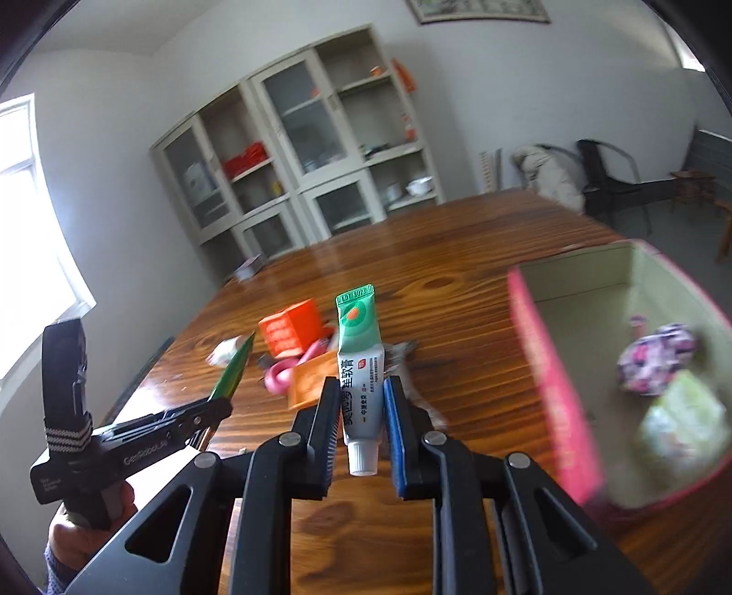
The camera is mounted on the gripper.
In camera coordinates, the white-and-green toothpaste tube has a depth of 13.6 centimeters.
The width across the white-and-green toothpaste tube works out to 1.8 centimeters.
